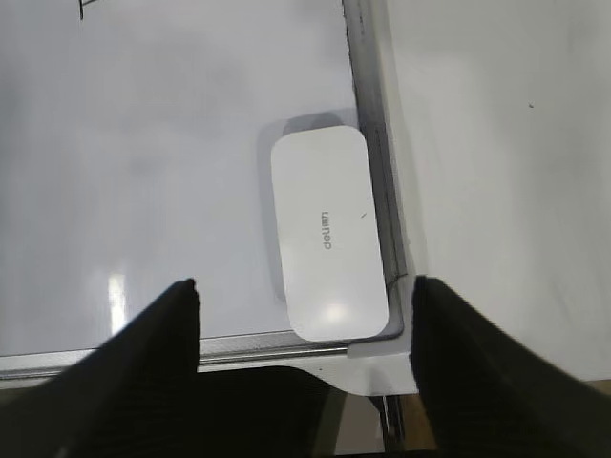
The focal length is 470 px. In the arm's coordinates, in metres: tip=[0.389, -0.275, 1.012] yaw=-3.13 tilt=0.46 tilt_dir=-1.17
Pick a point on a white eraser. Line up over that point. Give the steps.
White eraser: at (328, 232)
Where the gripper would land: (347, 253)
Error right in the picture ~ -0.012 m
Error up in the picture ~ 0.013 m
Picture right, in the arm's axes = (cos(yaw), sin(yaw)) = (cos(-3.13), sin(-3.13)) = (-1.000, -0.012)
Picture up, in the arm's axes = (-sin(yaw), cos(yaw)) = (0.012, -1.000)
Move = error right * picture right + error up * picture up = -0.012 * (-1.000, -0.012) + 0.013 * (0.012, -1.000) = (0.012, -0.013) m
Goal = tip + move = (0.389, -0.275) + (0.012, -0.013) = (0.401, -0.288) m
Distance to move = sqrt(0.012**2 + (-0.013)**2) = 0.018 m
Lined up already (within 0.02 m)? 0.018 < 0.02, so yes
